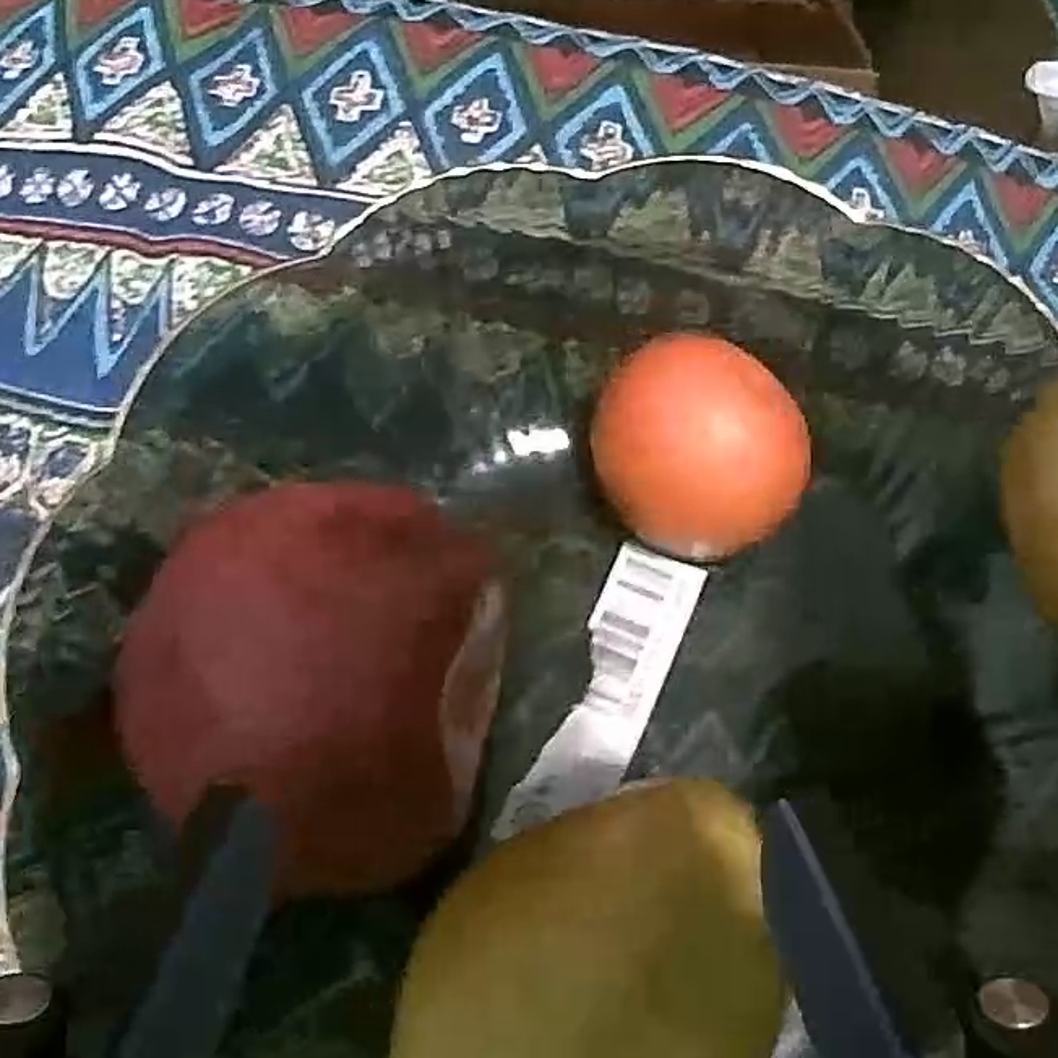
Which side edge of the image, left or right, would the red fruit at (313, 649) reach first if pushed sideways along the shortest route out?
left
Sweeping your eyes across this photo in one direction, from which side, right or left, should you start so that the brownish-orange round fruit at (700, 443) is seen before the red fruit at (313, 649)?
right
